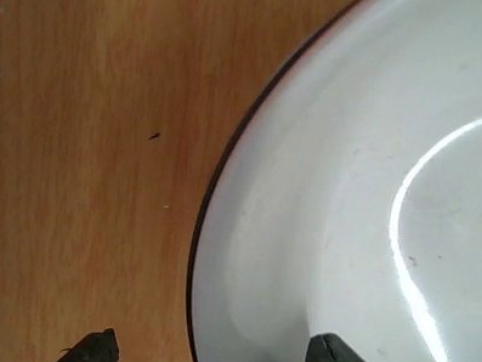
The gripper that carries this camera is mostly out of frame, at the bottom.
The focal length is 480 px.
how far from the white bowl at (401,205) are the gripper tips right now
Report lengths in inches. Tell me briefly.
Around 2.5 in to the white bowl at (401,205).
